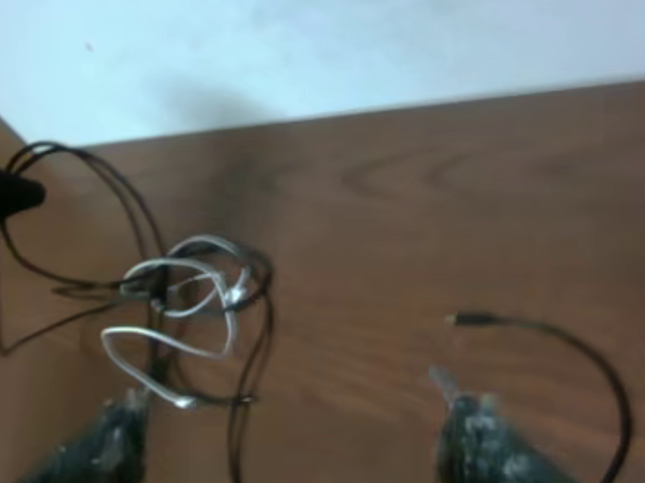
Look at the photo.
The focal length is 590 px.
How far into the scene is the surface at x=547, y=271, counting from the camera (millimeters)? Digits only. 462
Is the distance from the camera to the surface at x=48, y=396 greater than the distance to the surface at x=622, y=17? Return a boolean. True
Checking: how far is the surface at x=157, y=344 from my camera right now (millimeters)? Digits only. 605
Which sits further from the lens, the surface at x=413, y=235 or the surface at x=409, y=115? surface at x=409, y=115
What is the distance between the surface at x=622, y=17 and the surface at x=404, y=295, measured point to point (millimeters)? Digits only. 294
